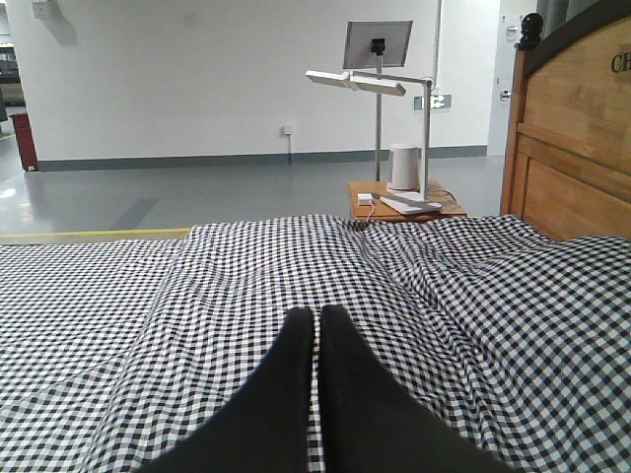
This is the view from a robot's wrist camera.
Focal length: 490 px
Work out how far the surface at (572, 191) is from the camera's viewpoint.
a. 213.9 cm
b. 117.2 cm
b. 117.2 cm
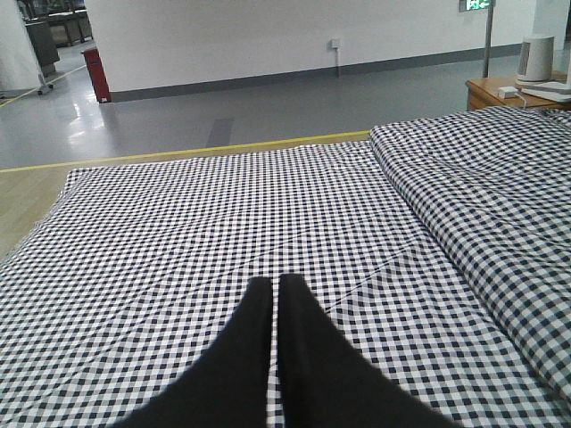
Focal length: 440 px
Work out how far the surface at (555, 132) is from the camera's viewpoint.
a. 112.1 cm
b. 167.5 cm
a. 112.1 cm
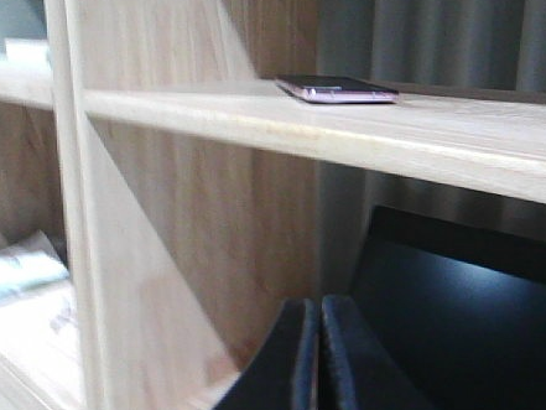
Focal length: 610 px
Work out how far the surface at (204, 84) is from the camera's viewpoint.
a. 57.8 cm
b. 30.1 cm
a. 57.8 cm
